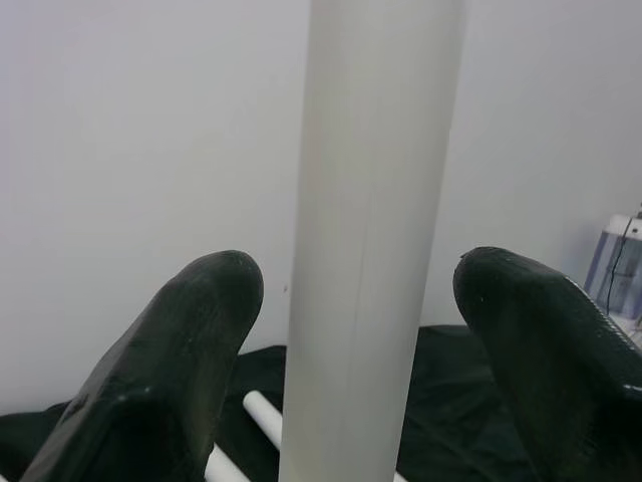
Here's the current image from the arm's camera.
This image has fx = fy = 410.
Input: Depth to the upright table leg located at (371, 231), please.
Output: 8.6 cm.
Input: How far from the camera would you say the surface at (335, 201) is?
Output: 8.6 cm.
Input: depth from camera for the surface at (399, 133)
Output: 8.1 cm.
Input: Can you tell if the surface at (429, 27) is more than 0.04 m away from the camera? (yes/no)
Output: Yes.
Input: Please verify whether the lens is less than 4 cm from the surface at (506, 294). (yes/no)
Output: No.
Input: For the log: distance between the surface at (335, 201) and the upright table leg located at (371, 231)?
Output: 1.0 cm.
